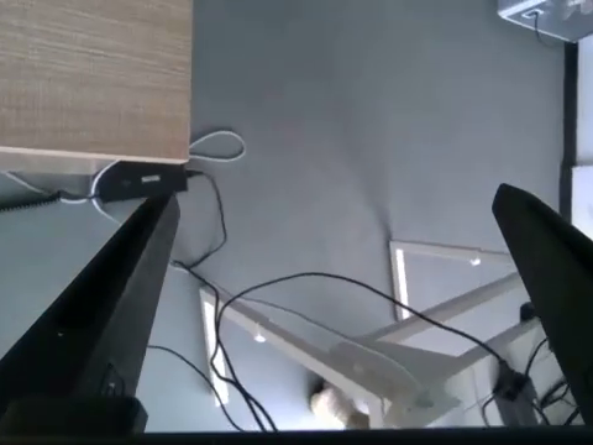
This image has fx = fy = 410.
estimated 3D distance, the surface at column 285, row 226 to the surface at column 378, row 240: 39.8 cm.
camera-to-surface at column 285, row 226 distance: 128.6 cm.
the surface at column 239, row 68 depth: 115.1 cm.
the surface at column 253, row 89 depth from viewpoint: 118.2 cm.
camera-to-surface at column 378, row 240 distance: 148.8 cm.
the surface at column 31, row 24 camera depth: 26.9 cm.
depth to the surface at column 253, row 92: 118.3 cm.
